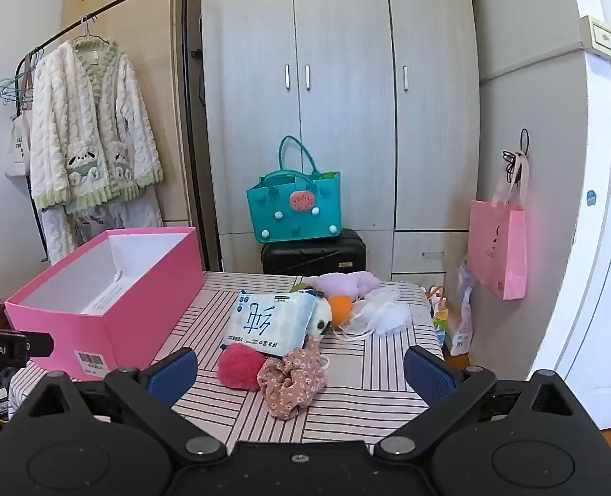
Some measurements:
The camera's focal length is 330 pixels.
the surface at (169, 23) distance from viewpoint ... 42.9 in
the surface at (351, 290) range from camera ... 19.6 in
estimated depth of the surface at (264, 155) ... 47.0 in
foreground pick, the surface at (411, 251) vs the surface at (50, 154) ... the surface at (50, 154)
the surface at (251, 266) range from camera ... 53.4 in
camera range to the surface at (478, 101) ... 42.1 in
